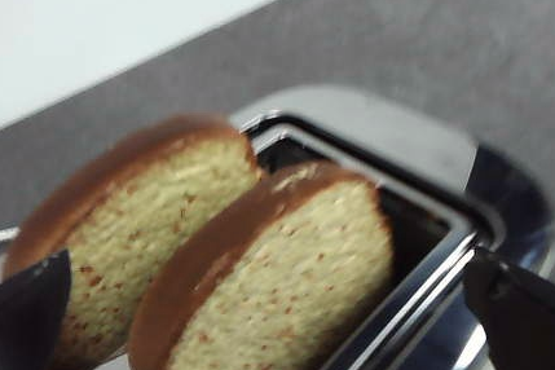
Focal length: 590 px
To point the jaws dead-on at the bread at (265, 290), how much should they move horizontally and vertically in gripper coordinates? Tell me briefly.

Shift 0.002m left and 0.035m down.

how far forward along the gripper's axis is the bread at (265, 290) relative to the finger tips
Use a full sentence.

In the gripper's forward direction, the gap from the tips to the bread at (265, 290) measures 0.043m.

